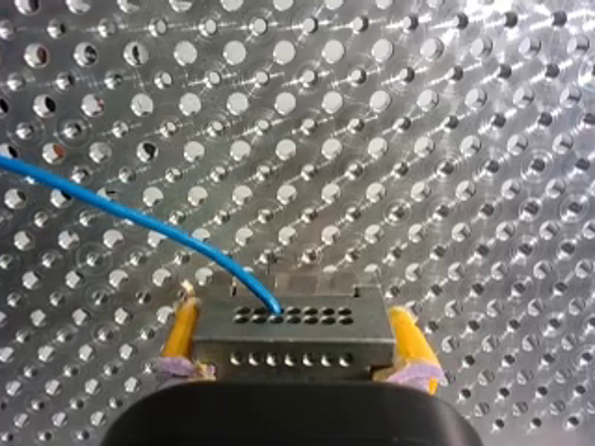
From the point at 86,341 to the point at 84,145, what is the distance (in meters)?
0.098

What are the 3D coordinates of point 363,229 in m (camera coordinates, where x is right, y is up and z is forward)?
(0.030, -0.003, 0.258)

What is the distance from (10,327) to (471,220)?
8.87 inches

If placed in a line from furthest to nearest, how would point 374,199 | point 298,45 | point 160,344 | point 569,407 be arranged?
1. point 569,407
2. point 160,344
3. point 374,199
4. point 298,45

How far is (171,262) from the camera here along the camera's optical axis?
26.1cm

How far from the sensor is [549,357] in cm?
28.5

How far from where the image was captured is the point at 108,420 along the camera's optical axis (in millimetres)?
289

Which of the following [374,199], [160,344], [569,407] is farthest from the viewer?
[569,407]

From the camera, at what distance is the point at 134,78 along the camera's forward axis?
0.762ft

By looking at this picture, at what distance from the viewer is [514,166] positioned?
0.250 meters

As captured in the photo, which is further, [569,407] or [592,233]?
[569,407]

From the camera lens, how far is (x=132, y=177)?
0.246 m

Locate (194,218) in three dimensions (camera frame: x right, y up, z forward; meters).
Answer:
(-0.047, 0.002, 0.254)

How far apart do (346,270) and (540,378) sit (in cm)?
11.8

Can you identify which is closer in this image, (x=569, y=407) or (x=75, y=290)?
(x=75, y=290)

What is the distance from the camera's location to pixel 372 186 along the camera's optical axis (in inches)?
9.90

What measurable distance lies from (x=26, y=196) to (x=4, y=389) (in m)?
0.106

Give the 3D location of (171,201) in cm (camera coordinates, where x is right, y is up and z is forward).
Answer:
(-5.6, 1.0, 25.1)

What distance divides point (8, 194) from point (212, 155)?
3.65 inches

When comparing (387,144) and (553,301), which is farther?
(553,301)

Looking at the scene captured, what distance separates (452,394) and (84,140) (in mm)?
218

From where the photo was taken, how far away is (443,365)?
28.5 cm

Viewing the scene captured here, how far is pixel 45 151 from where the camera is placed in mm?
241
